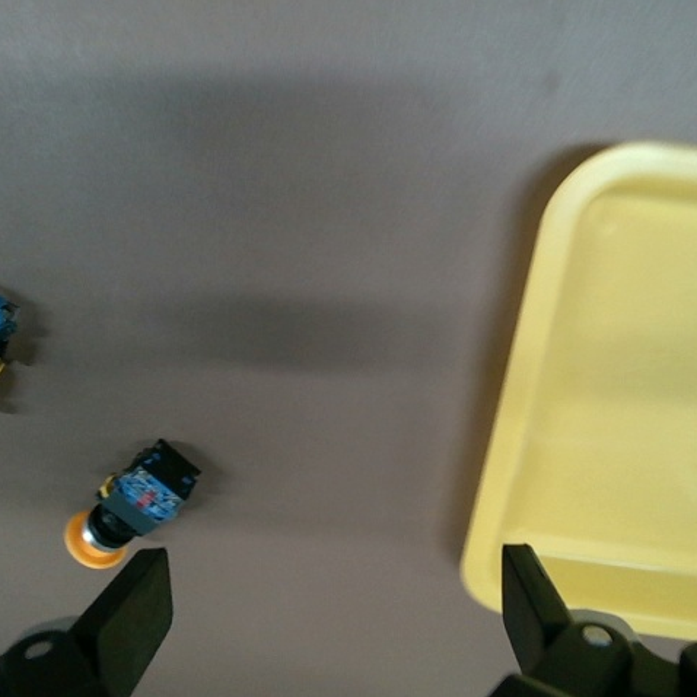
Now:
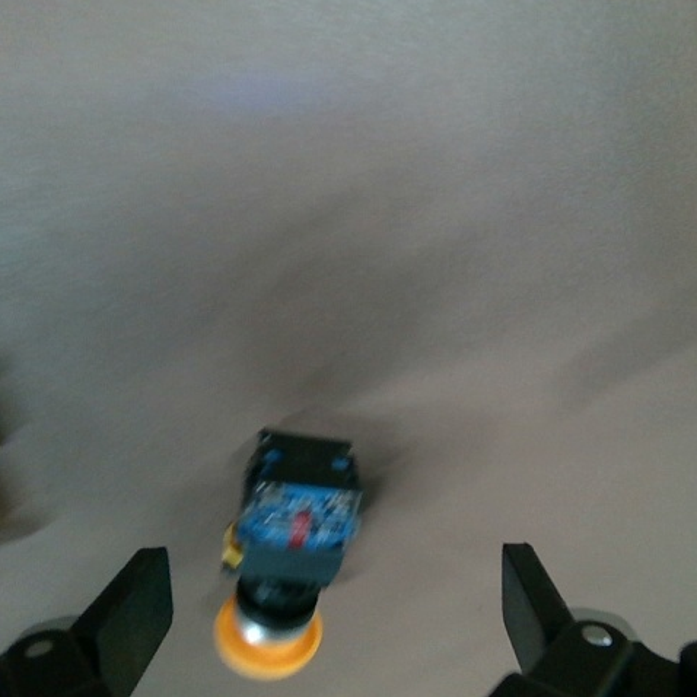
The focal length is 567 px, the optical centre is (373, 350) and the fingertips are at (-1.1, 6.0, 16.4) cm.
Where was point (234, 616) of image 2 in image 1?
[83, 520]
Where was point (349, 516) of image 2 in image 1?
[172, 509]
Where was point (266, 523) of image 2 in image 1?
[132, 486]
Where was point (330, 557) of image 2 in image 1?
[151, 522]
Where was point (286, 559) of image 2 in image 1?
[130, 509]
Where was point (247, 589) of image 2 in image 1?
[100, 511]
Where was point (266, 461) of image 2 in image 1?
[151, 457]
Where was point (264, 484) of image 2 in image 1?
[142, 469]
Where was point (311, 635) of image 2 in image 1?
[116, 556]
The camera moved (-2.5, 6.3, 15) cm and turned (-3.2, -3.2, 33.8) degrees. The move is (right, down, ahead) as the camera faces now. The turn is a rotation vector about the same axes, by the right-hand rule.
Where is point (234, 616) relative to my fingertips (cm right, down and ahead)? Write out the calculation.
In image 1: (83, 520)
Lens distortion: small, but the point shifts too little to triangulate reliably
Depth by eye ≈ 19.9 cm
Right of the camera = (x - centre x) * depth / focal length = (234 - 373) * 19.9 / 567 = -4.9 cm
Down from the camera = (y - centre y) * depth / focal length = (616 - 350) * 19.9 / 567 = 9.3 cm
Offset = (right, down, depth) - fingertips = (-4.9, 9.3, 19.9) - (-1.1, 6.0, 16.4) = (-3.8, 3.3, 3.5) cm
Between the fingers? no
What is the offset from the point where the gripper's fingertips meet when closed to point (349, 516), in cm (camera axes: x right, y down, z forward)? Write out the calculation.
In image 1: (172, 509)
Lens distortion: small
With the camera's turn undone = (172, 509) rotated by (3.2, 3.2, -33.8) degrees = (317, 548)
Disparity in x = 317 - 349 = -32 px
Pixels from centre = 317 - 373 = -56 px
Depth = (focal length * move right - pixels from centre * move ahead) / disparity = (567 * (-2.5) - (-56) * 15) / (-32) = (-1417.5 - (-840)) / (-32) = -577.5 / (-32) = 18.0 cm
Right of the camera = (x - centre x) * depth / focal length = (349 - 373) * 18.0 / 567 = -0.8 cm
Down from the camera = (y - centre y) * depth / focal length = (516 - 350) * 18.0 / 567 = 5.3 cm
Offset = (right, down, depth) - fingertips = (-0.8, 5.3, 18.0) - (-1.1, 6.0, 16.4) = (0.3, -0.7, 1.6) cm
Between the fingers? no
